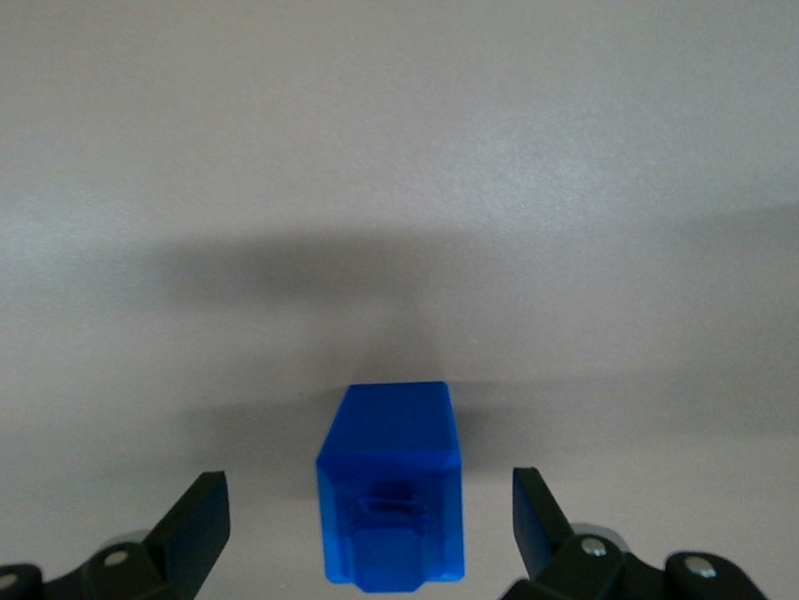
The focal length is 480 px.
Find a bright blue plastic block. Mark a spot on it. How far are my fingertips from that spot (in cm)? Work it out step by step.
Where the fingertips would meet: at (374, 466), depth ~ 15.5 cm
Bright blue plastic block: at (390, 456), depth ~ 15.1 cm
Forward = object depth - fingertip depth = 15.1 - 15.5 = -0.4 cm
Right of the fingertips ~ 0.5 cm
Down from the fingertips ~ -0.4 cm
Total distance = sqrt(forward**2 + right**2 + down**2) = sqrt((-0.4)**2 + 0.5**2 + (-0.4)**2) = 0.8 cm
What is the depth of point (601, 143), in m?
0.20
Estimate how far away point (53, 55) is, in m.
0.20
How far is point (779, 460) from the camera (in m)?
0.21
